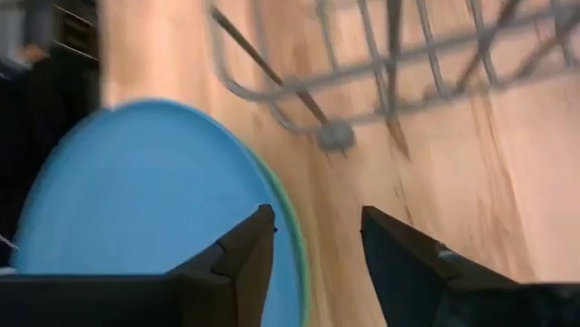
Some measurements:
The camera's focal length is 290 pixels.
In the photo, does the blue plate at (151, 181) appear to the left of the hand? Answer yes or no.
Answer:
yes
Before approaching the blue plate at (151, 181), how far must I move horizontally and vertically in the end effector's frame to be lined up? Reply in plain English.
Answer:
To center the blue plate at (151, 181) on the tool axis, the gripper moves 11.5 centimeters to the left and 3.1 centimeters down.
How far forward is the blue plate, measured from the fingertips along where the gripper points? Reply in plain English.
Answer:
The forward distance from the fingertips along the gripper's pointing direction to the blue plate is 10.2 centimeters.
